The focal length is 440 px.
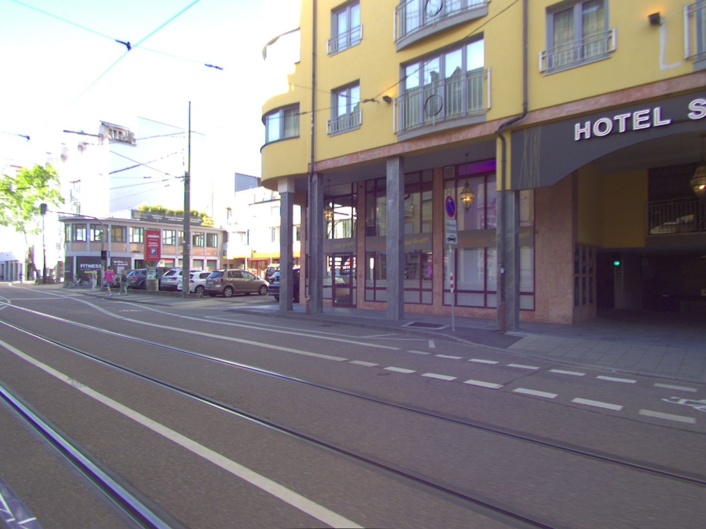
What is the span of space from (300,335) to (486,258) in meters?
6.83

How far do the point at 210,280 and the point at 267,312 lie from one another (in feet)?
32.1

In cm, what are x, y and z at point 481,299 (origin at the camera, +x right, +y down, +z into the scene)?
(418, 113, 1454)

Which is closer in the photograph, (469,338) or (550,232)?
(469,338)

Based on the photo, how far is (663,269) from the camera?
2632 cm

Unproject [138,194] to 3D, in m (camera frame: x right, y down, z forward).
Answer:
(-25.08, -7.95, 50.64)

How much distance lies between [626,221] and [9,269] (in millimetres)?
93435

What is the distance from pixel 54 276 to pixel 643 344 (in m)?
74.5

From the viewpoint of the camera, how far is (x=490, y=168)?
52.6 feet

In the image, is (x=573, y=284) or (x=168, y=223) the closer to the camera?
(x=573, y=284)

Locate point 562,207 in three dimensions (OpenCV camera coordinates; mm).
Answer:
(6062, -1612, 12923)

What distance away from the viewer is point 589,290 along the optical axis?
46.0 feet

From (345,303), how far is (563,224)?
11.6 meters

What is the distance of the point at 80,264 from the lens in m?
41.6

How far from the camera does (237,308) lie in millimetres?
19451

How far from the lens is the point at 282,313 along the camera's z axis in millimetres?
16179

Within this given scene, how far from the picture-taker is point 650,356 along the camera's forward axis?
8184mm

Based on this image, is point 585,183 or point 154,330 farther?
point 585,183

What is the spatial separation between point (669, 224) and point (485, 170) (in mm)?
6022

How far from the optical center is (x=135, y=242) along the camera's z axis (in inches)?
1773

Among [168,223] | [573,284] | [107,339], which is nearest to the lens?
[107,339]

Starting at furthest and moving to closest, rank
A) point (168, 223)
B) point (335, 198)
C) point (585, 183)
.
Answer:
point (168, 223) > point (335, 198) > point (585, 183)

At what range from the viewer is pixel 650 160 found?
14123mm
